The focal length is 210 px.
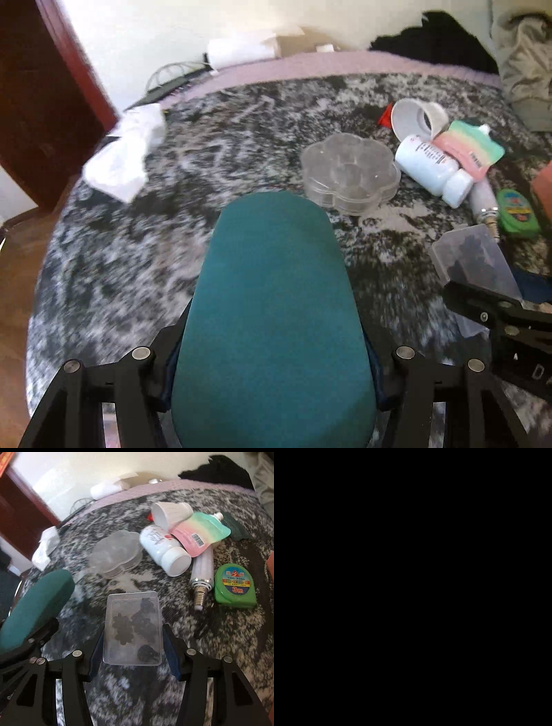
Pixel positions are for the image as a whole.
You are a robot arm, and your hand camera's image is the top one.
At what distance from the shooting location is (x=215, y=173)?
0.923 ft

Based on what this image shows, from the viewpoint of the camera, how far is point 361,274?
18.6 centimetres

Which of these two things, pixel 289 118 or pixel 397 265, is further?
pixel 289 118

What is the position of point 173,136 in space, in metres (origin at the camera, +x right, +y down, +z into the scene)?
(-0.161, -0.161, 0.350)

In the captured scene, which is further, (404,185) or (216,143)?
(216,143)

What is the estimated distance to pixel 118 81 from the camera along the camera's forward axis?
0.492 meters

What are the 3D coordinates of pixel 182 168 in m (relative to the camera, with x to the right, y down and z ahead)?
(-0.120, -0.088, 0.299)

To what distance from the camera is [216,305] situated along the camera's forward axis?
0.086 metres

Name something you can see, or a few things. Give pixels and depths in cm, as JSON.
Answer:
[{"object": "long teal case", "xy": [273, 310], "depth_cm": 8.3}]

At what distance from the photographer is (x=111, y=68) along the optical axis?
45.0 cm

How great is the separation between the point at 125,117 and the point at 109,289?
9.35 inches

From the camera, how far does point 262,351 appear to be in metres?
0.072

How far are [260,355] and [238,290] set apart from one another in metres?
0.028

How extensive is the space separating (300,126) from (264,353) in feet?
0.997

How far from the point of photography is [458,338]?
0.136 m

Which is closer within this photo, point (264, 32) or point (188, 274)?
point (188, 274)

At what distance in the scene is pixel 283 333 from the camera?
0.252ft

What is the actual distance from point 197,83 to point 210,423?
1.905 feet
